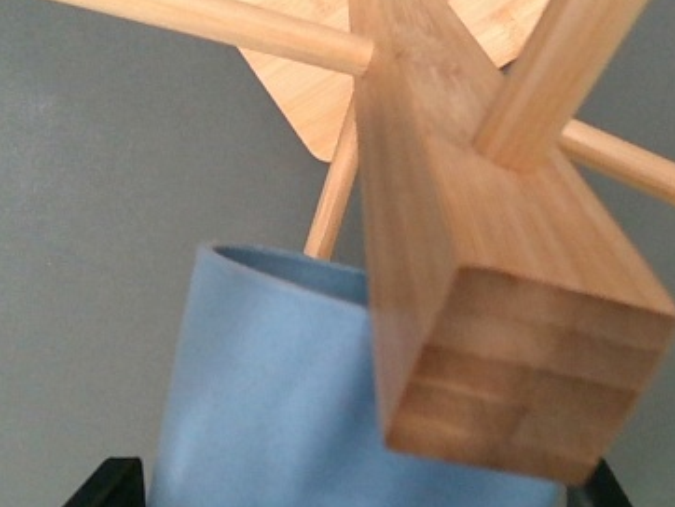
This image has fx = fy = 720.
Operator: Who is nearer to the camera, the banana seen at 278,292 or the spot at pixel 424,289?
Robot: not in the image
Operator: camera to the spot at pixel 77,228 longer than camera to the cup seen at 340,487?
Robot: yep
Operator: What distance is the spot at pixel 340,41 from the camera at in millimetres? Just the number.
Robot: 161
